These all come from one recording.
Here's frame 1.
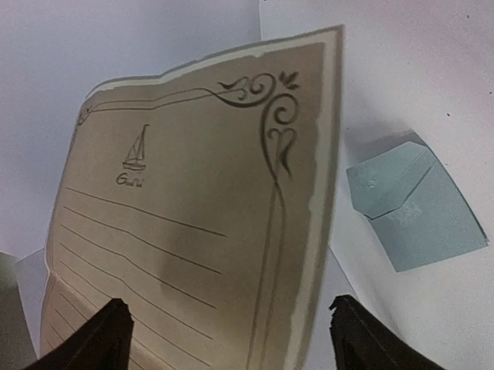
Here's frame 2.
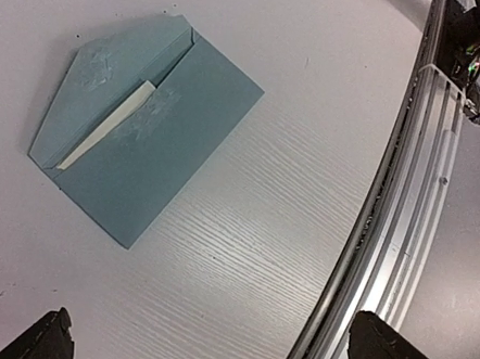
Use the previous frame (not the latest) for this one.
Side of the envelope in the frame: right.
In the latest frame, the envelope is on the left.
